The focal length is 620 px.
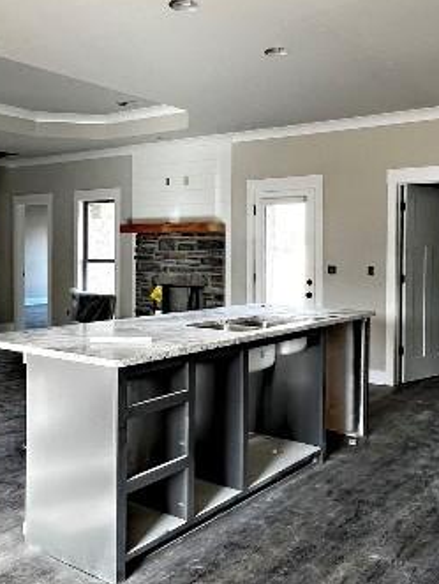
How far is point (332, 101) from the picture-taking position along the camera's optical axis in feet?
17.4

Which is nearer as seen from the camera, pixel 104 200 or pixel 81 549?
pixel 81 549

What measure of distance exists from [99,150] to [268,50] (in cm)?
460

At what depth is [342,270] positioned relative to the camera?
615cm

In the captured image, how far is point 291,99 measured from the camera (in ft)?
17.3

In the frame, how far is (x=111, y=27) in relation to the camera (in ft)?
12.0

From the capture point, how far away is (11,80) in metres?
5.65

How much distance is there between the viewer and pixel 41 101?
21.4 feet

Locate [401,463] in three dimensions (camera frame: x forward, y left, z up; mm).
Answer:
(3888, -1143, -1059)

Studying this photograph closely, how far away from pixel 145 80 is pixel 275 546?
136 inches

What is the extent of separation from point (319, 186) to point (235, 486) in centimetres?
377

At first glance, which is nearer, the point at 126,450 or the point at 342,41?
the point at 126,450

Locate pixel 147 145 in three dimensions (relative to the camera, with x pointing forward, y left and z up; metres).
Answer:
(7.67, 0.88, 1.82)

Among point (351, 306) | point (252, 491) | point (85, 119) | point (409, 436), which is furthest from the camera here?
point (85, 119)

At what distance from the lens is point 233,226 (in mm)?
7012

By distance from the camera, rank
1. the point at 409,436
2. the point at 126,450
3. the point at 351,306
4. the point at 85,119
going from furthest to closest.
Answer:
the point at 85,119 > the point at 351,306 > the point at 409,436 > the point at 126,450

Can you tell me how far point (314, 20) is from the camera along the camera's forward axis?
135 inches

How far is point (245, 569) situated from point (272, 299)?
4.30 m

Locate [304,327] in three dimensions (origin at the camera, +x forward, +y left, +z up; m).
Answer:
(3.46, -0.48, -0.19)

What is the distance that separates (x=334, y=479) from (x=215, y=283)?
3821 millimetres

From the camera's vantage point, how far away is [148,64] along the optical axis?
14.3 feet

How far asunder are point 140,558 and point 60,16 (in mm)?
2855

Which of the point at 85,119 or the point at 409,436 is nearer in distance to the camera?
the point at 409,436
